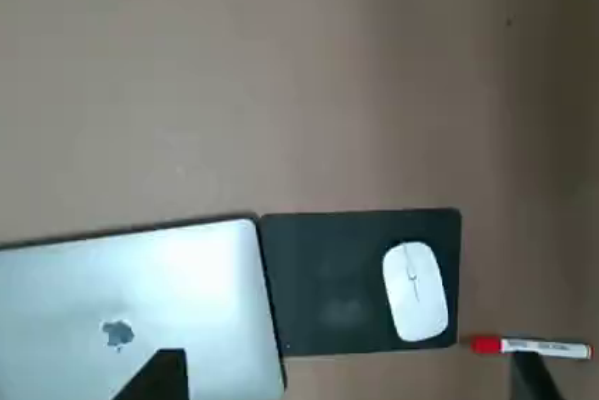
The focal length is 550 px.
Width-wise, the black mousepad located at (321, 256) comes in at 0.199 m.
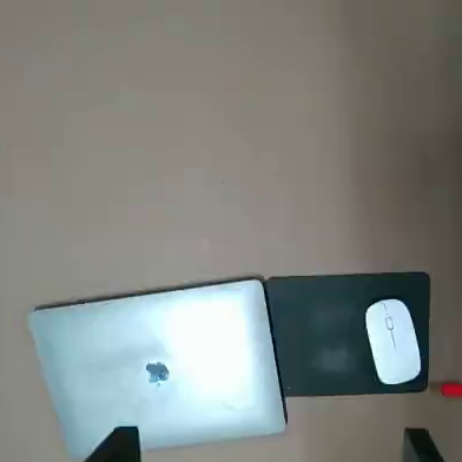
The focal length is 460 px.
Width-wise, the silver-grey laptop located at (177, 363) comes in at 0.208 m.
